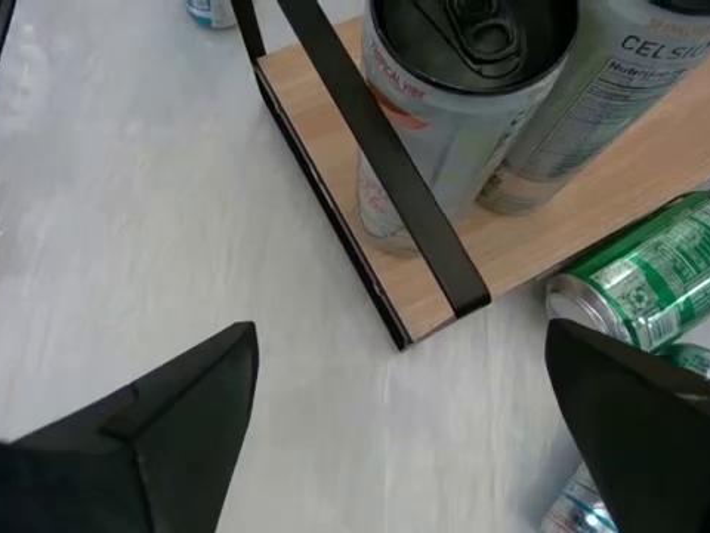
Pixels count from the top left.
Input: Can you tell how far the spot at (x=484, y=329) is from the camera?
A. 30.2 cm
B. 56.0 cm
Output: A.
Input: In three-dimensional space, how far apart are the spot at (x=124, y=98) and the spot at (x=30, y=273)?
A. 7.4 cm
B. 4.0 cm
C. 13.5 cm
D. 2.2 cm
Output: C.
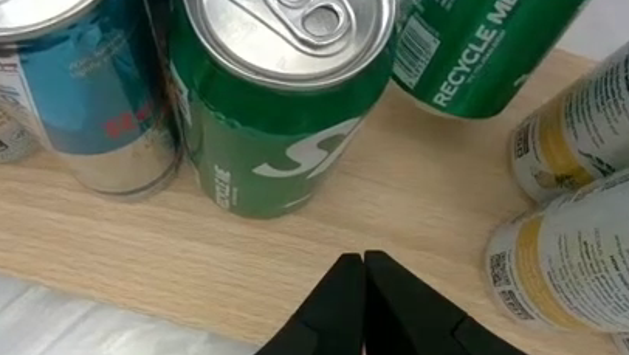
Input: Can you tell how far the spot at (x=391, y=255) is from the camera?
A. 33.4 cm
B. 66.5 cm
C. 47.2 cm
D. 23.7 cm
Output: D.
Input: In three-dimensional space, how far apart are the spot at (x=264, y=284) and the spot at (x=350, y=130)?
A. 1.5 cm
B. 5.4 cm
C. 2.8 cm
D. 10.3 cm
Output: D.
